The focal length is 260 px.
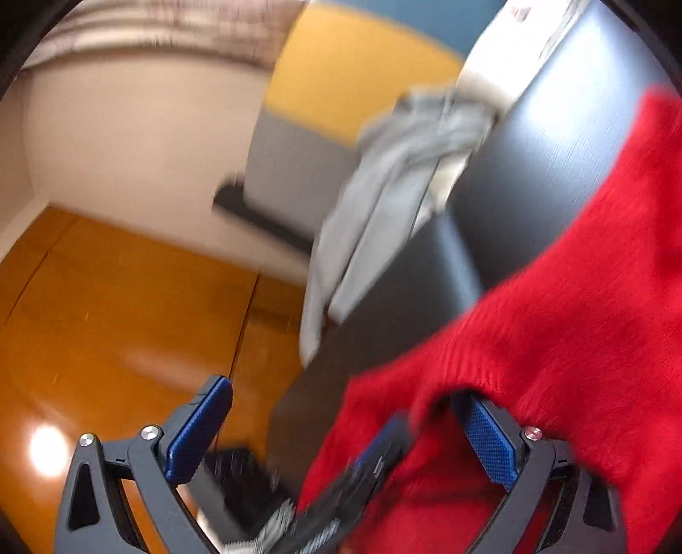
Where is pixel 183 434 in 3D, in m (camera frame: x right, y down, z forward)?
(-0.052, 0.045, 0.065)

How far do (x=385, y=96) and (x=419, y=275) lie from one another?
1.879 ft

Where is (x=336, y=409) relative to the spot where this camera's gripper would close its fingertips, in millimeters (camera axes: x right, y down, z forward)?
(-7, 110, 190)

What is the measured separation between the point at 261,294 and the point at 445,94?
115.0cm

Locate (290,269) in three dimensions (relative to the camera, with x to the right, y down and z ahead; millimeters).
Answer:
(-273, -145, 1396)

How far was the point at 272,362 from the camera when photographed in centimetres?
108.3

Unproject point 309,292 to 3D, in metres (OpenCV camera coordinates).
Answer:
(-0.095, -0.014, 0.778)

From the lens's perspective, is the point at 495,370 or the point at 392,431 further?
the point at 392,431

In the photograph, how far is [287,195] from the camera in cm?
83.2

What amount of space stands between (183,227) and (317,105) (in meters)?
0.972

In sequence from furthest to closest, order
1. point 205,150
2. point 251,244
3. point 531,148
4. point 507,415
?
point 251,244 → point 205,150 → point 531,148 → point 507,415

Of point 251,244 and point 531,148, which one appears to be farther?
point 251,244

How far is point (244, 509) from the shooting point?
113 mm

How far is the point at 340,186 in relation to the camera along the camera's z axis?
75.6 centimetres

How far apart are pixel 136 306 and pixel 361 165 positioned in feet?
3.671

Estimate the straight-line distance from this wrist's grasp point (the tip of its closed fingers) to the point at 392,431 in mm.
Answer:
49

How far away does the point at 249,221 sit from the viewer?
0.990 m

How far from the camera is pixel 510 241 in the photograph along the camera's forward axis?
14.3 cm

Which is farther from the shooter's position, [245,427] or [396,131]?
[245,427]

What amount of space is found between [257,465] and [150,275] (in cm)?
126.4

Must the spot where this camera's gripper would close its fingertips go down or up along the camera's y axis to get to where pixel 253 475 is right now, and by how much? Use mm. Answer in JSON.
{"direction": "down", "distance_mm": 102}

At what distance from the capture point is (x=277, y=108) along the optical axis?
61.0cm

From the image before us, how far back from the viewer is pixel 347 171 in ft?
2.333

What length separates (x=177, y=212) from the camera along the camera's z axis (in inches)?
42.89

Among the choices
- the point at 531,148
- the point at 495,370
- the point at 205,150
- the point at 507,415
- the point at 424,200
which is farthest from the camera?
the point at 205,150

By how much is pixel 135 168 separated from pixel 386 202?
4.066 feet

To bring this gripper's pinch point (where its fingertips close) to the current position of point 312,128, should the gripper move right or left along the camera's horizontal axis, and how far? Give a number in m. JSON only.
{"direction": "left", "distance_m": 0.083}
